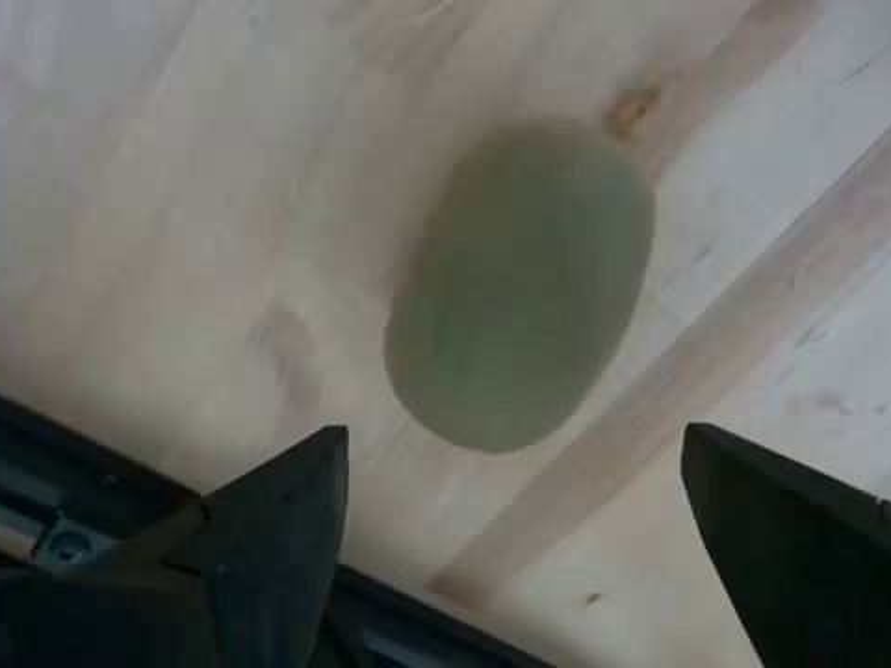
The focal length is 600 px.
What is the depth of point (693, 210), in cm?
14.1
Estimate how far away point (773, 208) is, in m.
0.143
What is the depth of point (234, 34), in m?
0.118
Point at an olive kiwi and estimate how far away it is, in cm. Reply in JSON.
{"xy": [522, 281], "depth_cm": 14.3}
